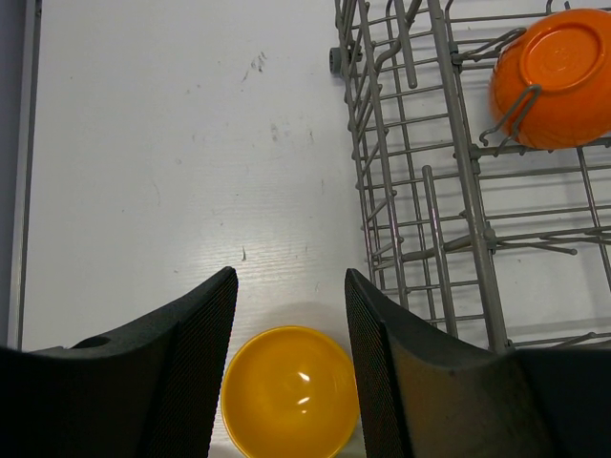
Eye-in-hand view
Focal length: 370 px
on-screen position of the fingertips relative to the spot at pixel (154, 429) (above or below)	above
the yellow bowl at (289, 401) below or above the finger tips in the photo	below
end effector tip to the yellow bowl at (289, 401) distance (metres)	0.225
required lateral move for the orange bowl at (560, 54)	right
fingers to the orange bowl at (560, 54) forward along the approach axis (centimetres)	20.5
